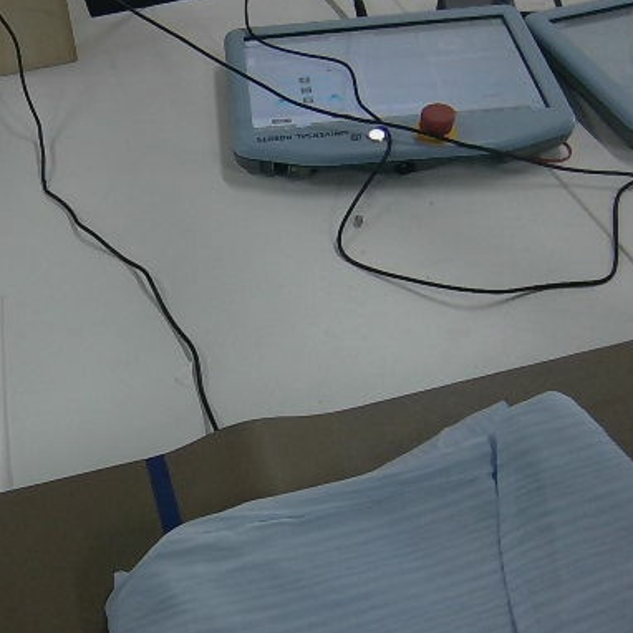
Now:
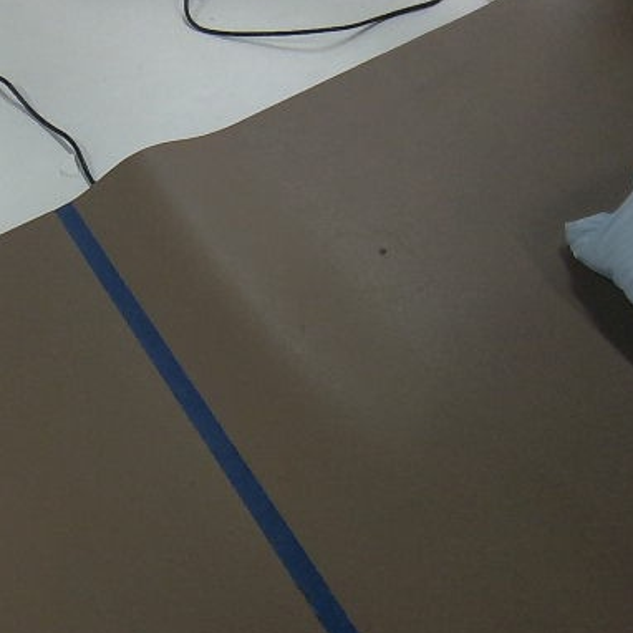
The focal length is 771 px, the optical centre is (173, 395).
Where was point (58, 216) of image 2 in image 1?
[147, 466]
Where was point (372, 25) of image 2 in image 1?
[527, 293]
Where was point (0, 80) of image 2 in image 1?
[142, 271]
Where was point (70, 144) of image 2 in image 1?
[191, 352]
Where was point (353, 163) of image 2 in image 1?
[465, 487]
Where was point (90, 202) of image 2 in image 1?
[181, 460]
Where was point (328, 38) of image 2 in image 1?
[477, 299]
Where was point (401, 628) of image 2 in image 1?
out of view
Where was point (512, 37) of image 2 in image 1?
out of view
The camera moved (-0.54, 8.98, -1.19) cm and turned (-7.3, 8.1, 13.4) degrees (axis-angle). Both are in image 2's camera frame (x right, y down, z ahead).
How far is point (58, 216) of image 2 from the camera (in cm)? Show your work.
Match in image 1: (147, 466)
Lens distortion: small
Corrected for the turn = (147, 466) rotated by (7.3, -8.1, -13.4) degrees = (44, 386)
Disparity in y = 386 - 216 = 170 px
Pixels from centre = 386 - 395 = -9 px
Depth = (focal length · move down - pixels from centre · move ahead) / disparity = (771 · 8.98 - (-9) · (-1.19)) / 170 = (6923.58 - 10.71) / 170 = 6912.87 / 170 = 40.7 cm
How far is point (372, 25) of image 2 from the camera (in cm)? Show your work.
Match in image 1: (527, 293)
Lens distortion: small
Corrected for the turn = (527, 293) rotated by (7.3, -8.1, -13.4) degrees = (369, 133)
Disparity in y = 133 - 25 = 108 px
Pixels from centre = 133 - 395 = -262 px
Depth = (focal length · move down - pixels from centre · move ahead) / disparity = (771 · 8.98 - (-262) · (-1.19)) / 108 = (6923.58 - 311.78) / 108 = 6611.8 / 108 = 61.2 cm
